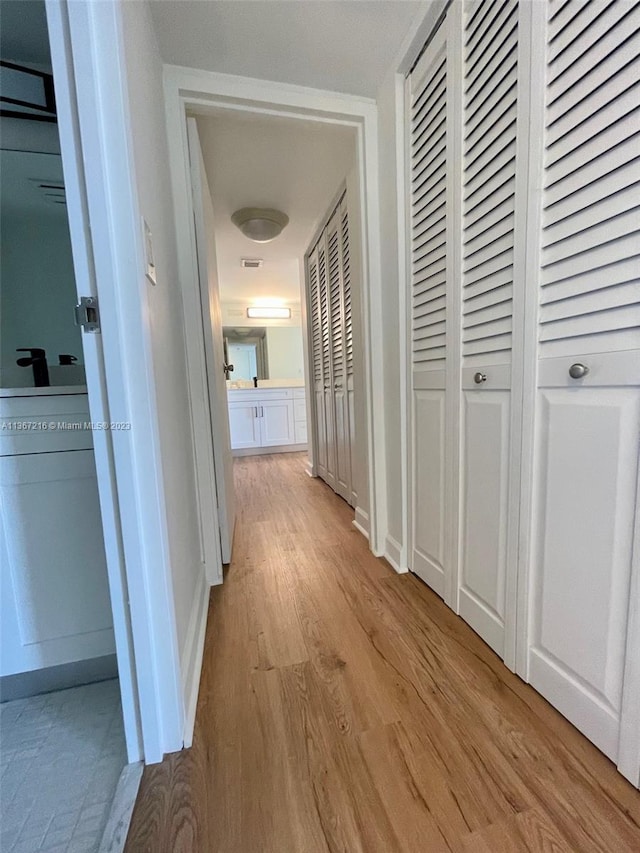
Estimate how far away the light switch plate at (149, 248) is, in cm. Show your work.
Edge pixels: (148, 224), (151, 284)
Actual size ≈ 15.5 cm
Size in pixels = √((151 - 148)² + (284 - 224)²) = 60 px
Focal length ≈ 360 px
Depth = focal length × actual size / size in pixels = 360 × 15.5 / 60 = 93.0 cm
